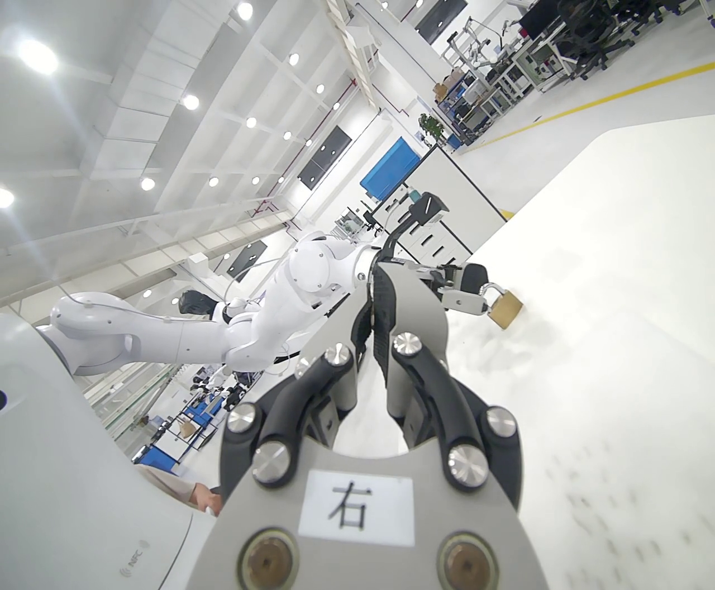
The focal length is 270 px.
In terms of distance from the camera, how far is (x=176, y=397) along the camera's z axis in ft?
15.854

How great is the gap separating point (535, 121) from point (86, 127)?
18.416ft

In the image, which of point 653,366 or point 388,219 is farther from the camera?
point 388,219

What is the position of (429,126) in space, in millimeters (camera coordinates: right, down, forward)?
(1408, -3373, 5808)

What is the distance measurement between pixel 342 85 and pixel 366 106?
779 mm

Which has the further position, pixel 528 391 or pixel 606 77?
pixel 606 77

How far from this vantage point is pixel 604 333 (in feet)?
0.806

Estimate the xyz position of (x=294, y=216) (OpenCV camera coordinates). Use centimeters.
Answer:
(-163.2, -151.2, 624.5)

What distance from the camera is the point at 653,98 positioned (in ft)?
5.667

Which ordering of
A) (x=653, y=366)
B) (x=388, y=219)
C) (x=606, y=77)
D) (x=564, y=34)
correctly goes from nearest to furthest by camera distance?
(x=653, y=366) < (x=388, y=219) < (x=606, y=77) < (x=564, y=34)

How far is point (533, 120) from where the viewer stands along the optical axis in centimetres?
381.2

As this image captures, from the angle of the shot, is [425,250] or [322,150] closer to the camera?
[425,250]

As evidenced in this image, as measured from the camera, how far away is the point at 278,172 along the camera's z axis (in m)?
6.241

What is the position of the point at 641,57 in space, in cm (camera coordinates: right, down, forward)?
(269.2, -218.5, 231.2)

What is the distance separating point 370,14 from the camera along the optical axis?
4903 mm

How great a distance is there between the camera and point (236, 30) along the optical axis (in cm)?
318.1

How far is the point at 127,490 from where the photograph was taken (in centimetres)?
30.0

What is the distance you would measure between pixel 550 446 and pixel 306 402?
0.252m

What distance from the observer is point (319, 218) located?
6.130 metres

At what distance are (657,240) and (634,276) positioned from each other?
0.048m

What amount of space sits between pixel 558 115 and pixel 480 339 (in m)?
4.045

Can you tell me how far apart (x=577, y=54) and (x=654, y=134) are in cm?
482.0

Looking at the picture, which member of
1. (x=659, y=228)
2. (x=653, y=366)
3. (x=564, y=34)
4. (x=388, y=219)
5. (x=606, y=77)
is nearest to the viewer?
(x=653, y=366)
